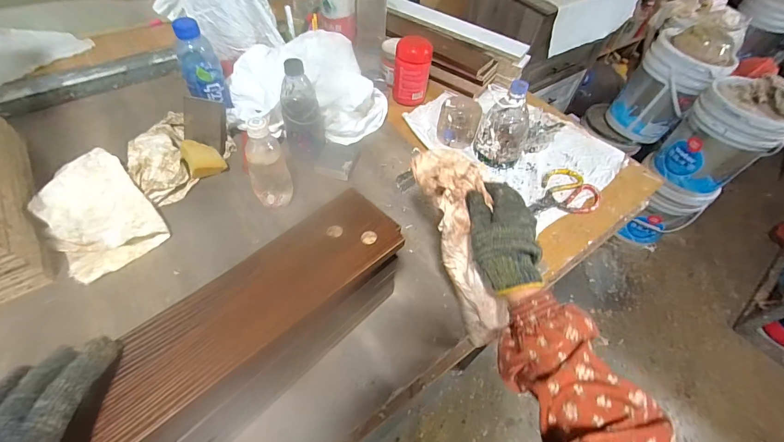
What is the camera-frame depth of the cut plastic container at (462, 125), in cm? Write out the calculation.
Edges: (466, 96), (449, 147)
Real size parallel to the image plane ≈ 11.8 cm
Size in pixels = √((466 - 449)² + (147 - 96)²) = 54 px
Focal length ≈ 350 px
Distance from the camera = focal length × real size / size in pixels = 350 × 11.8 / 54 = 76.5 cm
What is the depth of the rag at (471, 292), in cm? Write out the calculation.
Edges: (431, 149), (495, 338)
Real size parallel to the image plane ≈ 27.0 cm
Size in pixels = √((495 - 431)² + (338 - 149)²) = 200 px
Distance from the camera = focal length × real size / size in pixels = 350 × 27.0 / 200 = 47.2 cm
